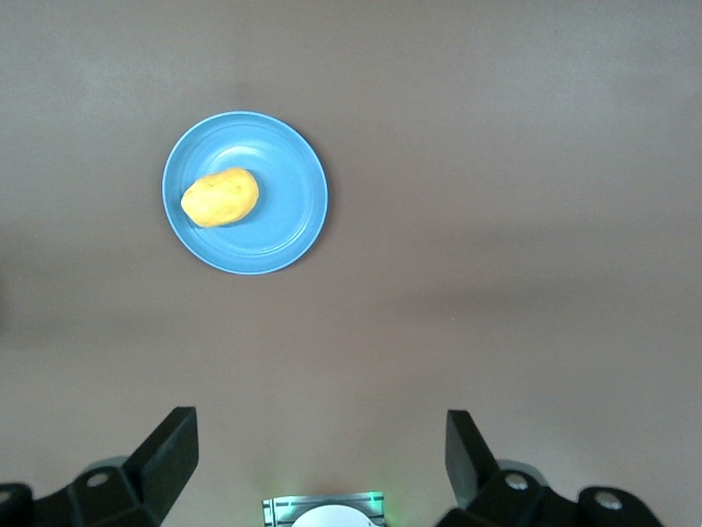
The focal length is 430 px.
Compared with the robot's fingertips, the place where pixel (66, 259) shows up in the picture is higher.
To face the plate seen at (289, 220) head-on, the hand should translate 6.8 centimetres to the left and 7.3 centimetres up.
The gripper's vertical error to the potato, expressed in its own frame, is 9.8 centimetres up.
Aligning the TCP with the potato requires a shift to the left.
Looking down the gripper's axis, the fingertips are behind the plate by 39.0 centimetres.
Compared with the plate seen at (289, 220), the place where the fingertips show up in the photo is lower.
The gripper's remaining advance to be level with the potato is 33.7 centimetres.
